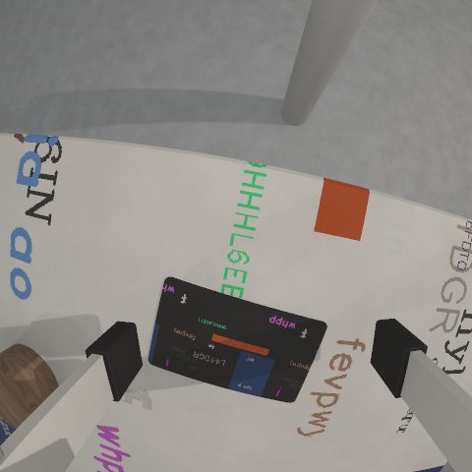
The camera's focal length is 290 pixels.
[request] If the end effector travels 1 cm straight along where it's pointed, does it stop short of the card seen at (233, 341)?
[reply] yes
[request] How far forward until the jaws are level with point (247, 220)? Round it.
[reply] 2 cm
[request] How far up or down in the gripper frame must the TCP shift to be aligned with the cylinder seen at (16, 383)? Round it.
[reply] down 4 cm
[request] How much should the claw move across and up or down to aim at point (0, 290)? Round it.
[reply] left 17 cm / up 1 cm
[request] Determine, in the wrist camera frame, whether the TCP must shift up or down to point straight at point (247, 220).
[reply] up
[request] Compute the lateral displacement of the cylinder seen at (16, 383) from the center of the fingertips. Round it.
[reply] left 14 cm
[request] Relative to my fingertips, how far to the side is the card seen at (233, 341)? Round it.
[reply] left 1 cm
